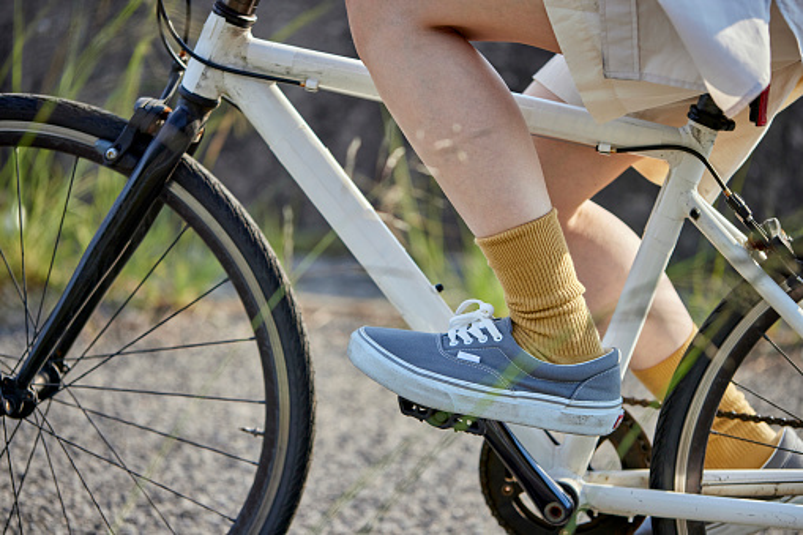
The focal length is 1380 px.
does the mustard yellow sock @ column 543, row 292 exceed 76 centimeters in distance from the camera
yes

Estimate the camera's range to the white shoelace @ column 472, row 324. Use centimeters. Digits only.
130.3

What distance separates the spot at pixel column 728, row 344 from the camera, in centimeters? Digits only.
136.1

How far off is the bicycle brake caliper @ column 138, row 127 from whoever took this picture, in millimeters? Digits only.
1342

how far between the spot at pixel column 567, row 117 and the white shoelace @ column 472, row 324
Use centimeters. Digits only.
21.9

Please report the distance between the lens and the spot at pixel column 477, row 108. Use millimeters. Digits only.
1245

